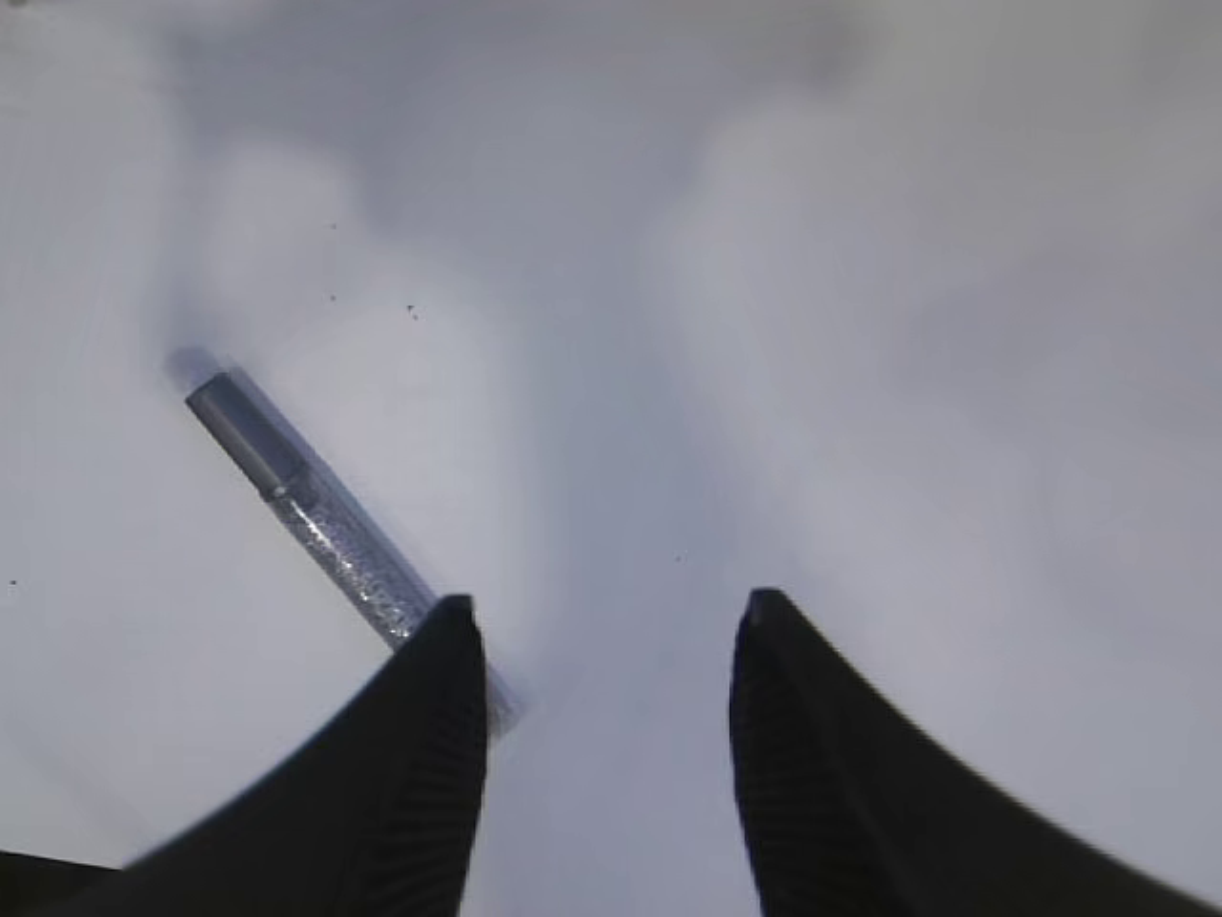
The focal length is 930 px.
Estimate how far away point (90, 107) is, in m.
0.216
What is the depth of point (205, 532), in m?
0.247
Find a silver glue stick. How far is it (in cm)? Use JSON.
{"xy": [316, 507], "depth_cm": 24.1}
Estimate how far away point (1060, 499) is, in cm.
30.1
